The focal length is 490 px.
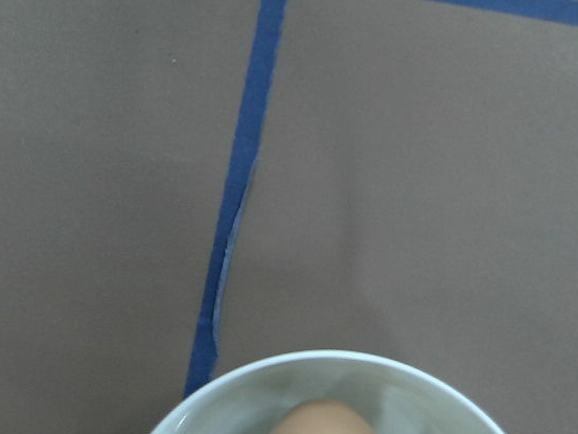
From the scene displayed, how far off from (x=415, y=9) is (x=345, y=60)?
3.3 cm

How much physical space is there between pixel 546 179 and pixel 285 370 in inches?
4.62

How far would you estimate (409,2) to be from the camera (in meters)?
0.19

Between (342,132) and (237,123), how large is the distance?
3.9 cm

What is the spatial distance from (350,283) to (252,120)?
0.231 feet

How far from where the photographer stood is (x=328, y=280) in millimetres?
177

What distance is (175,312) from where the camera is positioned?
17.6 centimetres

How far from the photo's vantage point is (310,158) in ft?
0.59

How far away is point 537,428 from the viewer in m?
0.17

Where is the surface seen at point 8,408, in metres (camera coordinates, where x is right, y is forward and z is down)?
(-0.101, 0.172, 0.069)

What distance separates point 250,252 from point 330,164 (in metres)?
0.04

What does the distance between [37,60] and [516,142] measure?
0.599 feet

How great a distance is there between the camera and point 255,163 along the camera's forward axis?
0.18m

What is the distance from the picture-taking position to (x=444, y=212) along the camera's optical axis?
17.9 cm

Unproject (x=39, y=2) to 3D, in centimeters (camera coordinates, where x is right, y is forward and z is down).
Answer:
(-9.5, 18.7, -8.2)

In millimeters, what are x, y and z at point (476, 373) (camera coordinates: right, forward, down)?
(67, 174, 56)

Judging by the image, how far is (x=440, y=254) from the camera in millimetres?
177

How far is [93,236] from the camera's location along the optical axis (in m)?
0.18
